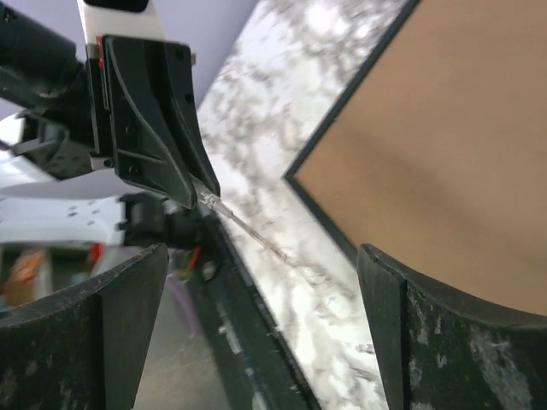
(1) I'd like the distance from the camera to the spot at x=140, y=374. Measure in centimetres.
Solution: 11.9cm, roughly.
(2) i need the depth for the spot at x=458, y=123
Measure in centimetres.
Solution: That's 32.0cm.
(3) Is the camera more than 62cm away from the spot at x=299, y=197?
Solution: no
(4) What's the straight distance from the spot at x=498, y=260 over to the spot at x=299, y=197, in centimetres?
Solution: approx 24.0cm
